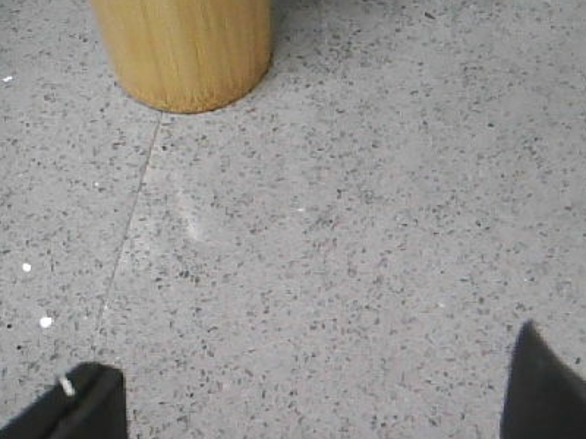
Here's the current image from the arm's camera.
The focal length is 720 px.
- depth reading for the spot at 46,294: 295 millimetres
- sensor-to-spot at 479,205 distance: 312 millimetres
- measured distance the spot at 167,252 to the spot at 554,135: 182 millimetres
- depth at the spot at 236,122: 338 millimetres
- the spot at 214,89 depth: 330 millimetres
